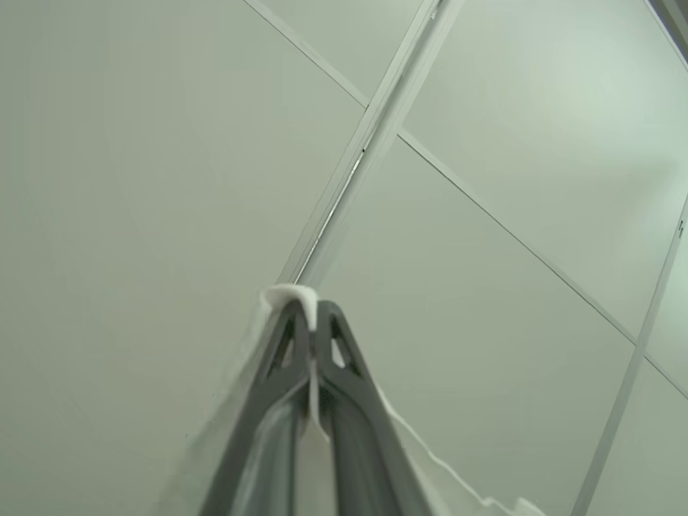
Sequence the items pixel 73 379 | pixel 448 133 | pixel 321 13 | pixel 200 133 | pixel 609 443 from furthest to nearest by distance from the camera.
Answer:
pixel 609 443, pixel 448 133, pixel 321 13, pixel 200 133, pixel 73 379

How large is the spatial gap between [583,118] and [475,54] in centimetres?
35.3

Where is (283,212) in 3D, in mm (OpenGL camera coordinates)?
(-102, 76, -698)

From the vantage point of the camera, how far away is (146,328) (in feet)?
1.895

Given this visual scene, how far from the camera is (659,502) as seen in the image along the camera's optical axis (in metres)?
1.209

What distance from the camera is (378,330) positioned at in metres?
0.760

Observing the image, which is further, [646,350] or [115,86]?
[646,350]

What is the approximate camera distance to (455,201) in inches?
33.38

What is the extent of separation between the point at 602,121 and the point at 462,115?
46.1 centimetres

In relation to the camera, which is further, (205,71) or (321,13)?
(321,13)

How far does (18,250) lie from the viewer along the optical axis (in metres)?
0.496

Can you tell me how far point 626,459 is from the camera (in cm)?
112.5

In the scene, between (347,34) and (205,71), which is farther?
(347,34)

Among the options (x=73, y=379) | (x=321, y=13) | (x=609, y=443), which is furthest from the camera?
(x=609, y=443)

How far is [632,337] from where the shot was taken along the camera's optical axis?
1.145m

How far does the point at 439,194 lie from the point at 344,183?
20.4 centimetres

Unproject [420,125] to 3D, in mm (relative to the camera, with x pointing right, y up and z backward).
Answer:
(142, 248, -804)

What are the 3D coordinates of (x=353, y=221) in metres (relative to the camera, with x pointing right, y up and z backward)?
(0.016, 0.063, -0.737)

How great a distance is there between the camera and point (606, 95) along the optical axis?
1.077m

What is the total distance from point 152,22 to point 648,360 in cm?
141.9

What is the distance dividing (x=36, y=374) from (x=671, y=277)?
150.9 cm

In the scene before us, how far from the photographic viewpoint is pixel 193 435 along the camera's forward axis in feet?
2.003

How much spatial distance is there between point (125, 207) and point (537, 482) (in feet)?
3.419
